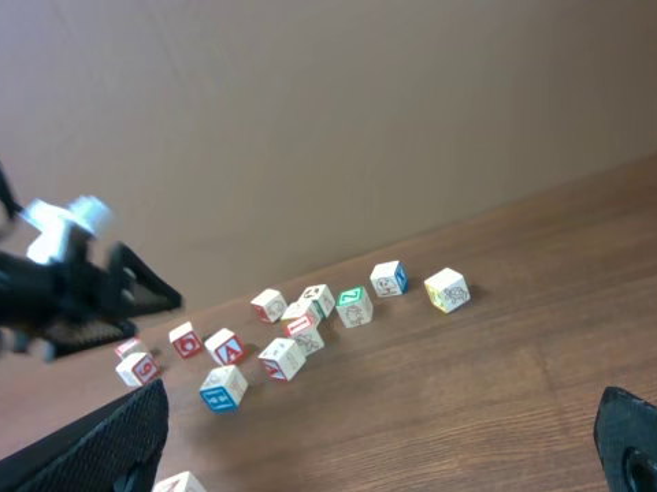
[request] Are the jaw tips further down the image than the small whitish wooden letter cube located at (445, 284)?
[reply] yes
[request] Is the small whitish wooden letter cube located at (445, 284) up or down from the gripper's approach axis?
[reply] down
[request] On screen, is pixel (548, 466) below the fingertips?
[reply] yes
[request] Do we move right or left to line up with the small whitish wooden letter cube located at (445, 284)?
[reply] right
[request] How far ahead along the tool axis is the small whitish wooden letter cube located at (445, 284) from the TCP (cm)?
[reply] around 31.6cm
